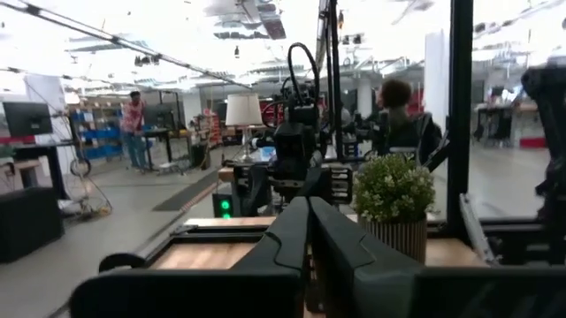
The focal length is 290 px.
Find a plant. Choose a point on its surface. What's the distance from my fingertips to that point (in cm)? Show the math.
Where the fingertips would meet: pixel (311, 211), depth ≈ 11.0 cm
Plant: pixel (393, 184), depth ≈ 52.3 cm
Forward = object depth - fingertip depth = 52.3 - 11.0 = 41.3 cm
Right of the fingertips ≈ 18.9 cm
Down from the fingertips ≈ 2.2 cm
Total distance = √(forward² + right² + down²) = √(41.3² + 18.9² + 2.2²) = 45.5 cm
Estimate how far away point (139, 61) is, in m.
5.223
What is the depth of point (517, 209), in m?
2.652
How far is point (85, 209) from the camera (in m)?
3.537
